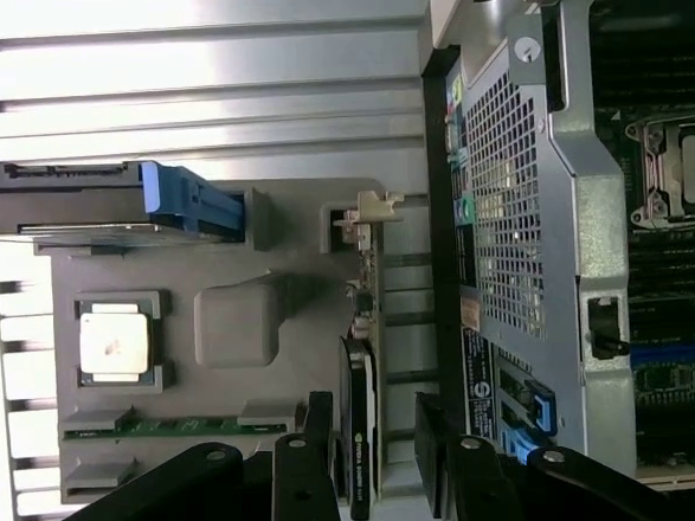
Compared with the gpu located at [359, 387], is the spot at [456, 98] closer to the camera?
no
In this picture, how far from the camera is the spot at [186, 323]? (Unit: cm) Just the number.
31.0
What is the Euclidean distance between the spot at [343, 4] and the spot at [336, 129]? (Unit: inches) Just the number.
3.3
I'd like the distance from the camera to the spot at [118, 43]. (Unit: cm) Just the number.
31.2
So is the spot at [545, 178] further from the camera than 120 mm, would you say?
yes
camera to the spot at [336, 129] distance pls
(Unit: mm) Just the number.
314
